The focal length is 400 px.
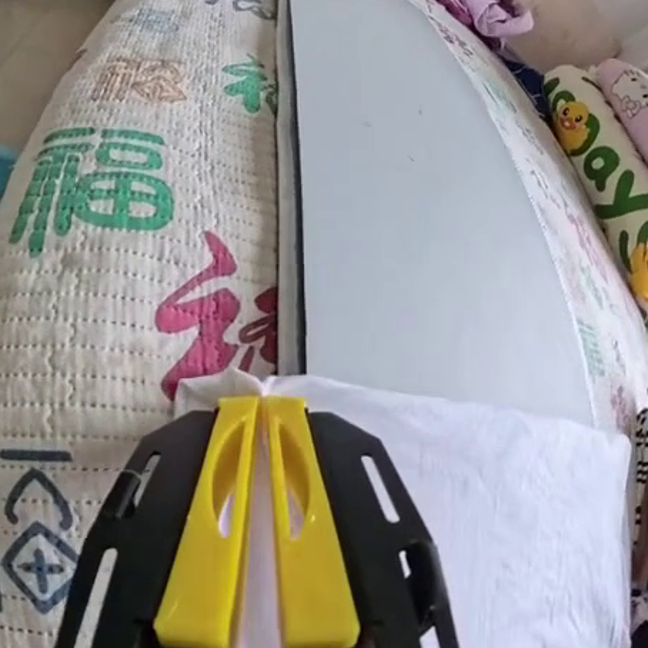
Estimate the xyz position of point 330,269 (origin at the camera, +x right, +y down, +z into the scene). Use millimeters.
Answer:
(5, -36, 268)

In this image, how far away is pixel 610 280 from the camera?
93.3 centimetres

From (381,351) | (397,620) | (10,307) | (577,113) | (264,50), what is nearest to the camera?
(397,620)

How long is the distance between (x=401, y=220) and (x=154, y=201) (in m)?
0.207

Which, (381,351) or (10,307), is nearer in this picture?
(10,307)

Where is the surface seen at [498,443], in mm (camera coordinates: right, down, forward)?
(124, 78, 261)

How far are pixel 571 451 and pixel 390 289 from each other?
0.800 ft

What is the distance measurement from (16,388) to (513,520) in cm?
32.4

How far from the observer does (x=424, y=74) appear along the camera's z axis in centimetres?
61.1

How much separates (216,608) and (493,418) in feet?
0.821

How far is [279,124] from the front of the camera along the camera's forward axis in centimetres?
32.8

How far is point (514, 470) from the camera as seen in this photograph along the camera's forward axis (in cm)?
26.5

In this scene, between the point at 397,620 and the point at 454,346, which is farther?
the point at 454,346

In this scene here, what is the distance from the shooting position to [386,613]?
0.058 metres

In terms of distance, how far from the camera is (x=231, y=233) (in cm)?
25.4

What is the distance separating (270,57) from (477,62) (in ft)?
3.420

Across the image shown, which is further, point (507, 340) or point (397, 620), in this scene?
point (507, 340)

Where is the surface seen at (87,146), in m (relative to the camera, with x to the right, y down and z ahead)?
(-0.153, -0.128, 0.231)

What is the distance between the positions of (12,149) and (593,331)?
0.920 meters

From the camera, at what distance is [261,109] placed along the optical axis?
0.338 metres

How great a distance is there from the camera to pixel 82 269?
7.51 inches

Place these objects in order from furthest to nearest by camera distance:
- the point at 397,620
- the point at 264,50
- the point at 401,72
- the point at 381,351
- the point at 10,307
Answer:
the point at 401,72, the point at 264,50, the point at 381,351, the point at 10,307, the point at 397,620

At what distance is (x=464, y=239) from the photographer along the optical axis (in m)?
0.411
